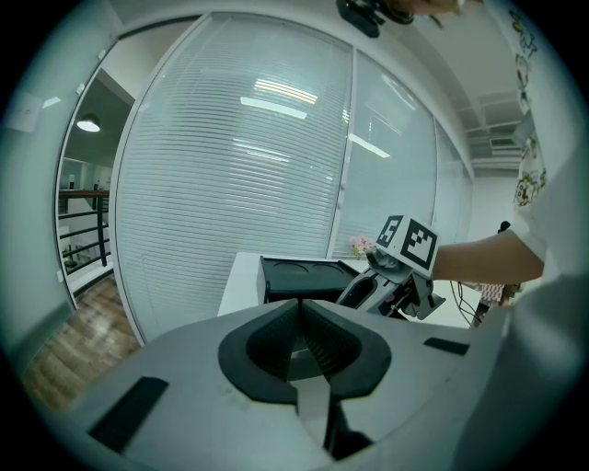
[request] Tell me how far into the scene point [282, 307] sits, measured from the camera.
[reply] 9.0 centimetres
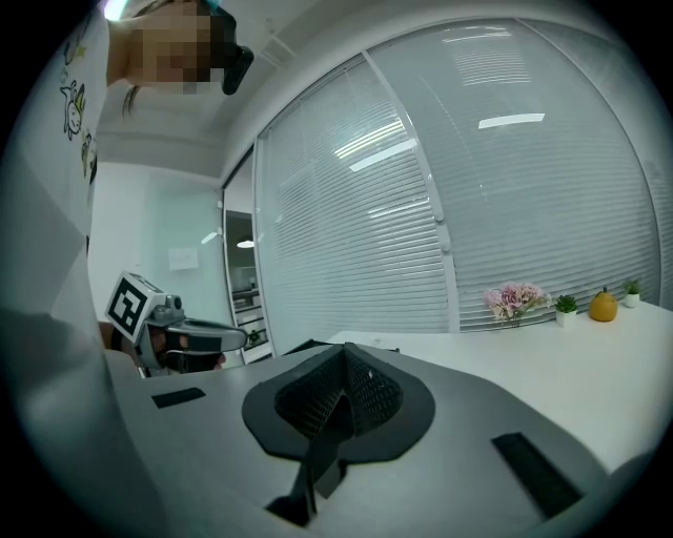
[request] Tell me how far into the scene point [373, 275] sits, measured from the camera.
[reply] 60.6 centimetres
